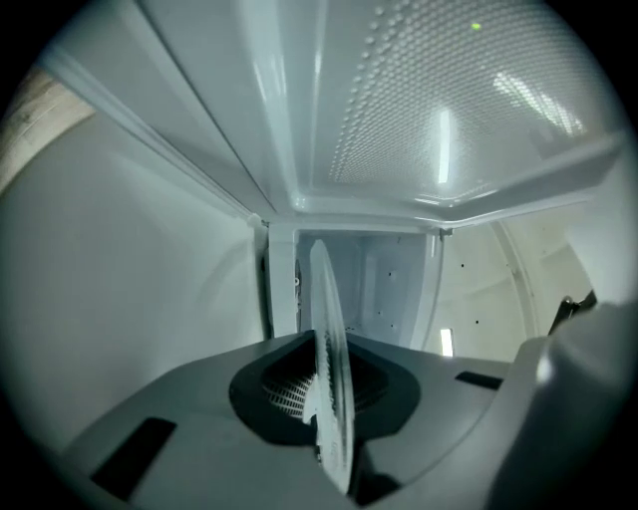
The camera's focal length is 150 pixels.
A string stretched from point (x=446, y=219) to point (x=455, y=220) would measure 1.0 centimetres.
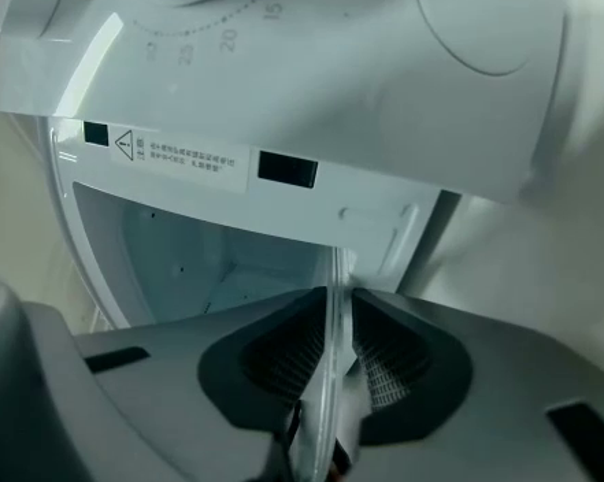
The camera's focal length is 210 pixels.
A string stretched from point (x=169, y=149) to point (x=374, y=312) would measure 11.1 centimetres.
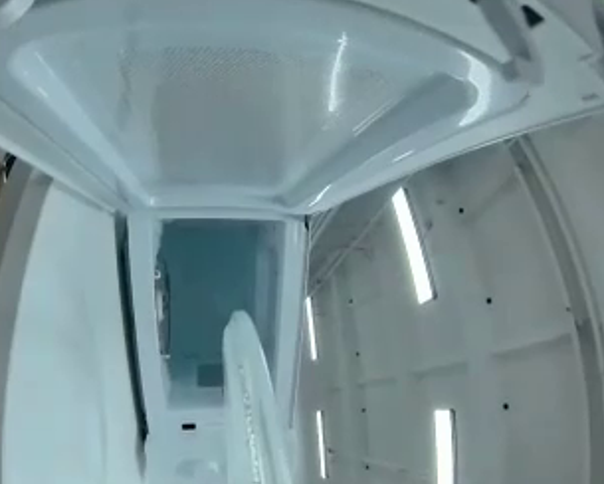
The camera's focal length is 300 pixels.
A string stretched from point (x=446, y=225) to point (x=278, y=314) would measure 337.9 centimetres.
